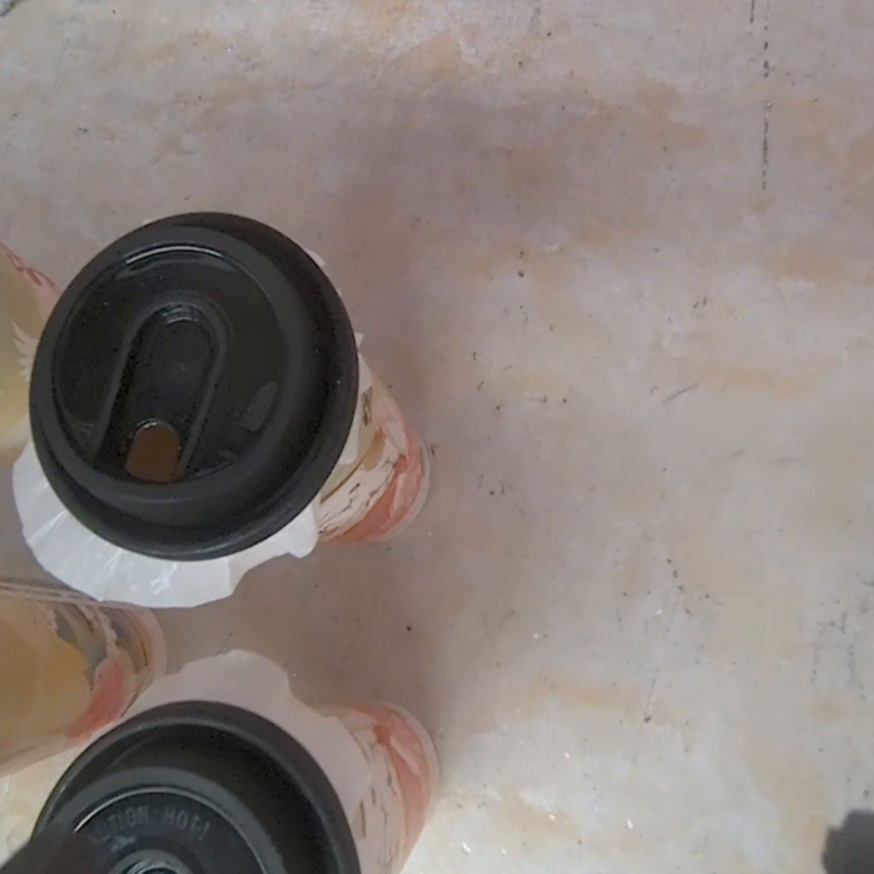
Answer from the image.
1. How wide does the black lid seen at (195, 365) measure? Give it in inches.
3.3 in
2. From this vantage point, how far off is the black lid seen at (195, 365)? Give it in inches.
8.7 in
